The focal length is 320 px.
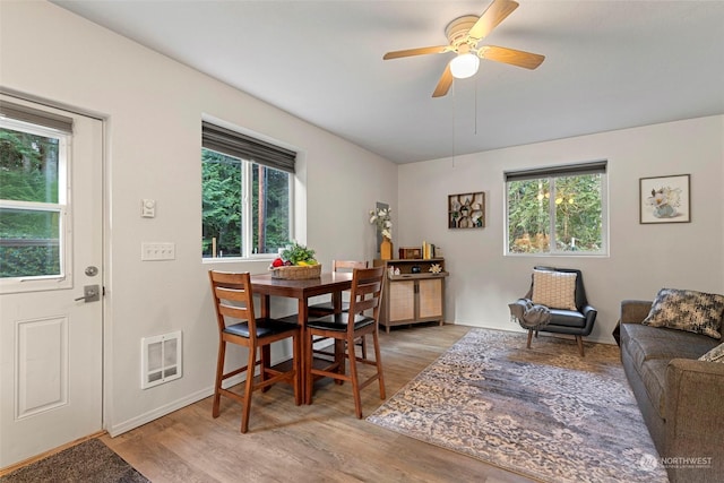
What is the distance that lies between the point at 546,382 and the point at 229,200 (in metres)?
3.09

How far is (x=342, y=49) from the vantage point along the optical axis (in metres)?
2.12

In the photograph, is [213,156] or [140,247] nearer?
[140,247]

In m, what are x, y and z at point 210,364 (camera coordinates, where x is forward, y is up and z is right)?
(2.46, -0.94, -1.15)

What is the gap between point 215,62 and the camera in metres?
2.27

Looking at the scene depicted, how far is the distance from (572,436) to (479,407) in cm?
54

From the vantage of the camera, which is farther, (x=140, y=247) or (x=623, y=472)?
(x=140, y=247)

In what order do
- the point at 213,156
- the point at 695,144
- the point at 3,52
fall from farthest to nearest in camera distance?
the point at 695,144, the point at 213,156, the point at 3,52

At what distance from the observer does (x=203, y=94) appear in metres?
2.43

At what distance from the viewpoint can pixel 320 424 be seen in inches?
80.0

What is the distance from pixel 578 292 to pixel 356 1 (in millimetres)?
3678

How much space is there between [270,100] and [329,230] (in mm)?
1474

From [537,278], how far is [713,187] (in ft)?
6.08

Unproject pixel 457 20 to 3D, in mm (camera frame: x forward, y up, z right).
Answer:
(1820, 1242, 538)

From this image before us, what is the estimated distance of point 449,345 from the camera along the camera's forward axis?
3650 millimetres

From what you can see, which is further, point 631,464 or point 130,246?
point 130,246

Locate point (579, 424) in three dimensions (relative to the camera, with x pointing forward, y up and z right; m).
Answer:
(2.03, -1.15, 1.37)

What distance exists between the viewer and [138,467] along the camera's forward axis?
5.42ft

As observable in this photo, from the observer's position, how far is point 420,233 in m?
5.02

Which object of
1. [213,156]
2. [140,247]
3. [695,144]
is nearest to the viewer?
[140,247]

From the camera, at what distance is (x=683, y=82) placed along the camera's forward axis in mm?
2547

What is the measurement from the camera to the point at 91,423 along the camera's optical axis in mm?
1923

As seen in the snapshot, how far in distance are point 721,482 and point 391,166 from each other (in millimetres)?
4419
